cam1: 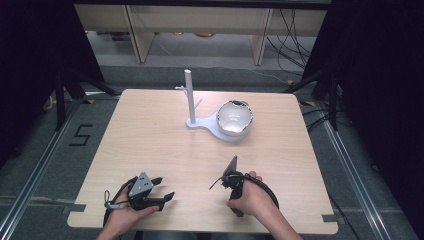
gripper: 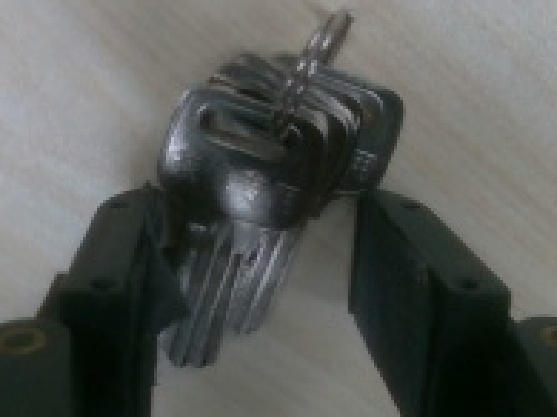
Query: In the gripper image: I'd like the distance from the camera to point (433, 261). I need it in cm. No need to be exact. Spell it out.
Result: seven centimetres
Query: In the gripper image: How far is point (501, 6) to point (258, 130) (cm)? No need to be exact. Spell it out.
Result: four centimetres
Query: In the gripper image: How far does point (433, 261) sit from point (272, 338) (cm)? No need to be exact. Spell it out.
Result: five centimetres
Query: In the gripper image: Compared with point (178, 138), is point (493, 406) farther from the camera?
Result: no
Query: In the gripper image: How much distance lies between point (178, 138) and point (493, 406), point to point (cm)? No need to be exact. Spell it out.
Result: six centimetres
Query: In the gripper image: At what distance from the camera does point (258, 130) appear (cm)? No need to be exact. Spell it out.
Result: nine centimetres
